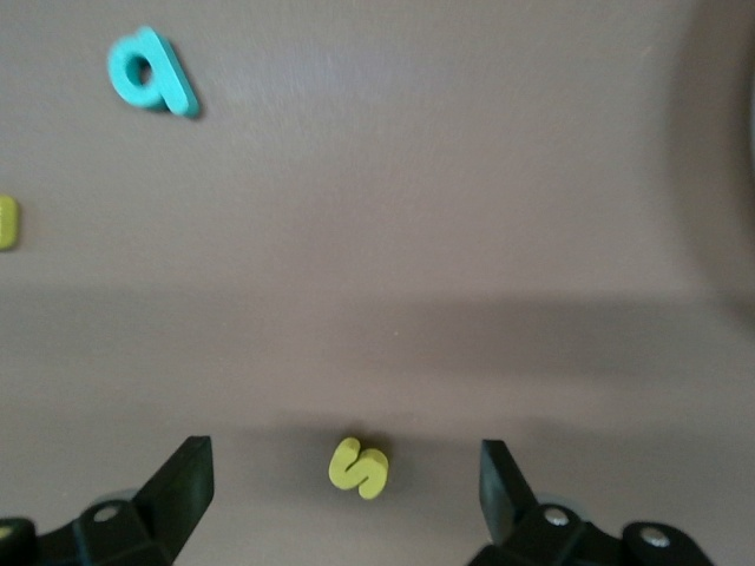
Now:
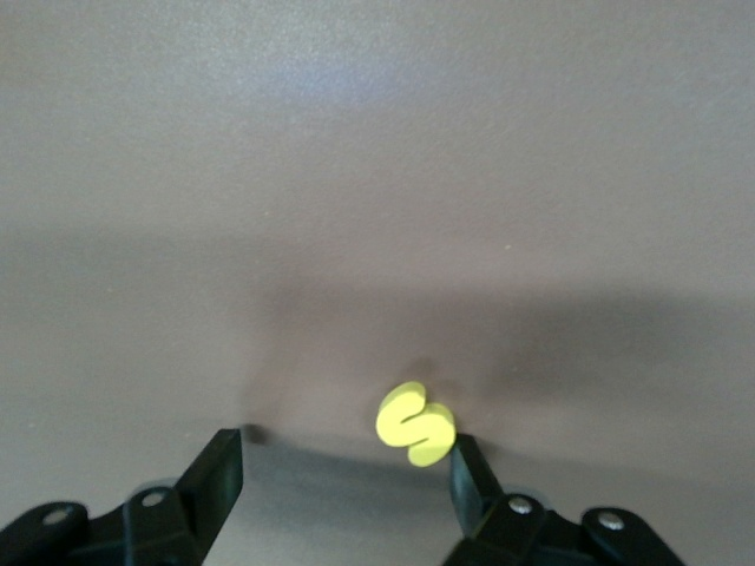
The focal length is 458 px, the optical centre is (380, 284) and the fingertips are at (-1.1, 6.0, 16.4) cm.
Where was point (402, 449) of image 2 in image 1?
[353, 490]
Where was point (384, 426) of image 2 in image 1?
[334, 474]
